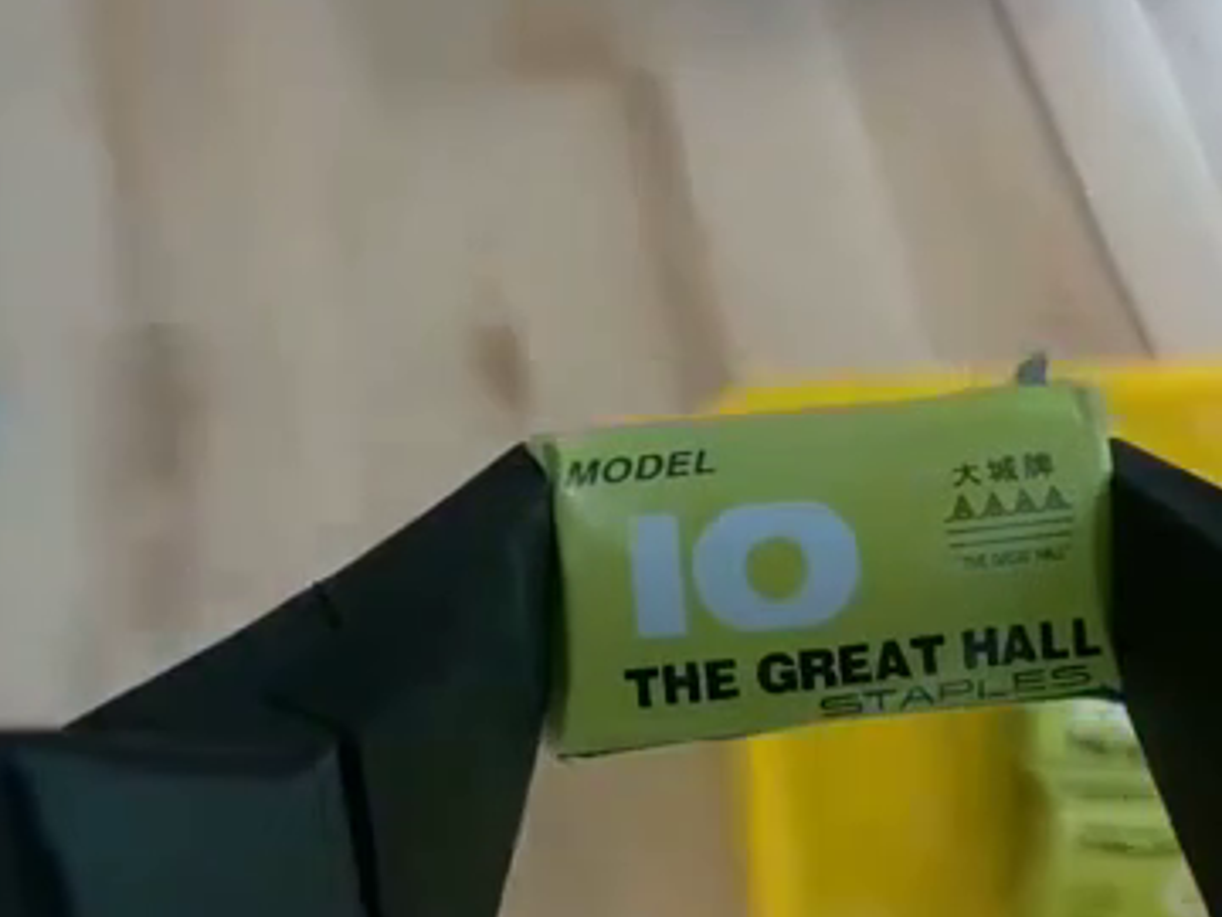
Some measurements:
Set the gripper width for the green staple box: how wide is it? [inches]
That'd be about 1 in.
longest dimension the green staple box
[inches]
Approximately 2 in.
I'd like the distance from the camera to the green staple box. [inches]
That's 4 in.
